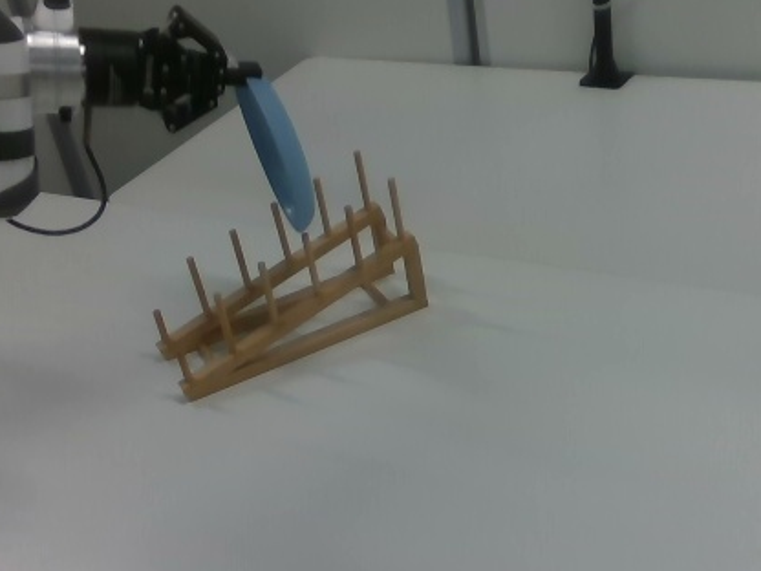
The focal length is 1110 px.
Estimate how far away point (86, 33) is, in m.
1.079
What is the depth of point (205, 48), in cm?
110.7
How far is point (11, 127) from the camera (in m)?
0.951
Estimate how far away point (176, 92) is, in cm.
112.0
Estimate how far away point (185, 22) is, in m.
1.081
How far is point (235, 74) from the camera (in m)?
1.139
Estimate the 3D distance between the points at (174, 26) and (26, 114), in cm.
19.0
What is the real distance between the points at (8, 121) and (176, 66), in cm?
20.3
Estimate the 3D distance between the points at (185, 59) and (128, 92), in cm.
6.8
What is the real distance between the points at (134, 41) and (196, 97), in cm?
10.2
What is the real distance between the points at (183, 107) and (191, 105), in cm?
0.9
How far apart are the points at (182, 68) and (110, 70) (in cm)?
7.4
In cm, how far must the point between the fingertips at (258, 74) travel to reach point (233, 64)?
3.4
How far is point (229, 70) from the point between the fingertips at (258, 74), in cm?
3.7
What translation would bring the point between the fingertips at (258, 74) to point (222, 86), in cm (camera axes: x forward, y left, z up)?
-2.0, 3.4, -1.7
